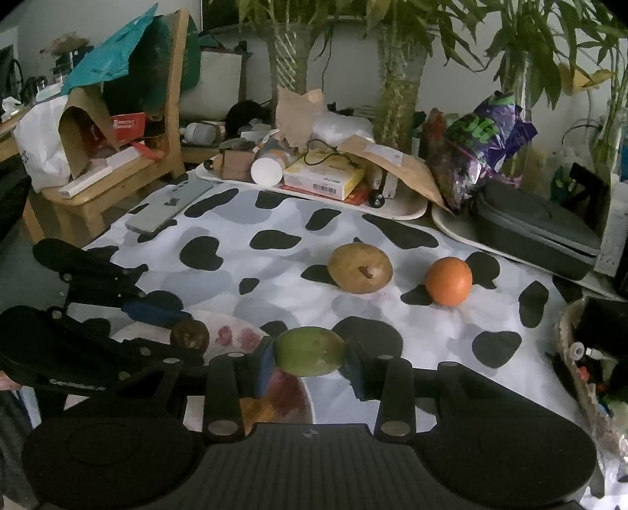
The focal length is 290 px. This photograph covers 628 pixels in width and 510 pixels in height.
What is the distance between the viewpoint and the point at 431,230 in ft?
1.280

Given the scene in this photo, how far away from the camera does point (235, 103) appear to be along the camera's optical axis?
0.911 meters

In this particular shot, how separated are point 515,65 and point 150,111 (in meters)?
0.977

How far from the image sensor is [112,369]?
0.422 ft

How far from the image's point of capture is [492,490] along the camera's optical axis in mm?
32

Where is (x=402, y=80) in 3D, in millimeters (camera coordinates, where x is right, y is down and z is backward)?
(155, -328, -405)

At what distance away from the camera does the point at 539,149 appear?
0.498m

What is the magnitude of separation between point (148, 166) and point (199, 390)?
877 millimetres

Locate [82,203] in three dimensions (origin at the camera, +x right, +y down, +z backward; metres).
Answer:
(-0.586, -0.178, -0.570)

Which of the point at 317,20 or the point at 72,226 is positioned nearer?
the point at 317,20

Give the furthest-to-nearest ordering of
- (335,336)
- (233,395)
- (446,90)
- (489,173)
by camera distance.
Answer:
(446,90) > (489,173) > (335,336) > (233,395)

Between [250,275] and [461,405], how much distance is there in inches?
11.11

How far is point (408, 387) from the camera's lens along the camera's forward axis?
7.5 cm

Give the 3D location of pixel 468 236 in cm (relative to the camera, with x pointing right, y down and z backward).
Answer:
(22.0, -5.1, -36.9)

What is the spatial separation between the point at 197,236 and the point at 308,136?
0.275 meters

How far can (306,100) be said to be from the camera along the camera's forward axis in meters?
0.490

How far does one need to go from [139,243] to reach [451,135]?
19.42 inches

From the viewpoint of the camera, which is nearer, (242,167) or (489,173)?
(489,173)

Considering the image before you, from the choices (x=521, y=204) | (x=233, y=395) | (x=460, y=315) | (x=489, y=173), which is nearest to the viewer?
(x=233, y=395)

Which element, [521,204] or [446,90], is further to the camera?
[446,90]

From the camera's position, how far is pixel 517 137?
0.333 meters

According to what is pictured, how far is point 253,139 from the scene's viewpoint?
581 mm

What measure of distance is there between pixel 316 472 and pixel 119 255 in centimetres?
38.8
